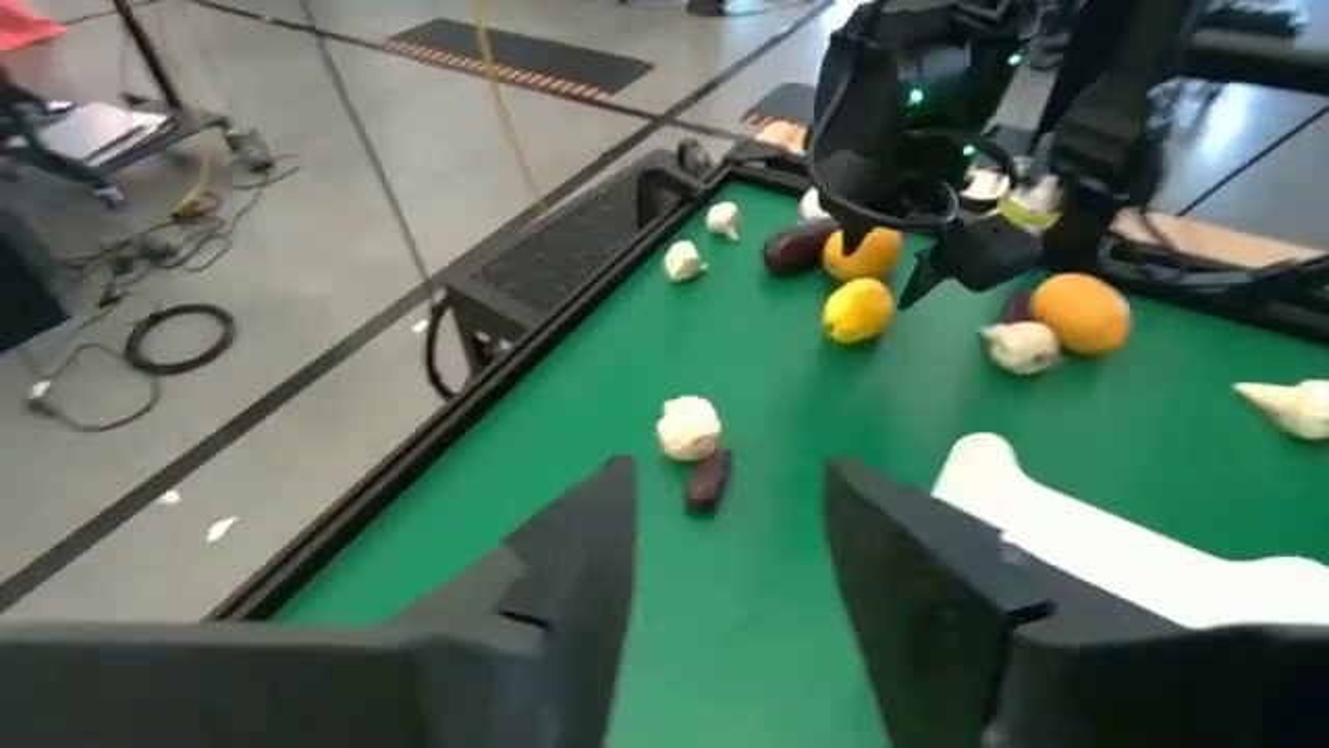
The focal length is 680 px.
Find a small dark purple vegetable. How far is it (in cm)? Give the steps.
Location: (709, 478)
Opposite edges: (696, 514), (717, 451)
Apparent size = √((717 − 696)² + (514 − 451)²) = 66 px
Actual size ≈ 4.7 cm
Distance = focal length × actual size ÷ apparent size = 680 × 4.7 ÷ 66 = 48.4 cm
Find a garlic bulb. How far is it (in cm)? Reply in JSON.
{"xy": [1022, 345], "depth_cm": 53.2}
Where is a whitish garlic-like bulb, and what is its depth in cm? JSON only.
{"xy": [1294, 406], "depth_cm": 49.4}
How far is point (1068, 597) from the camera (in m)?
0.063
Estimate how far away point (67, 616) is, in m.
1.320
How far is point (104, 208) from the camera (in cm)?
240.8
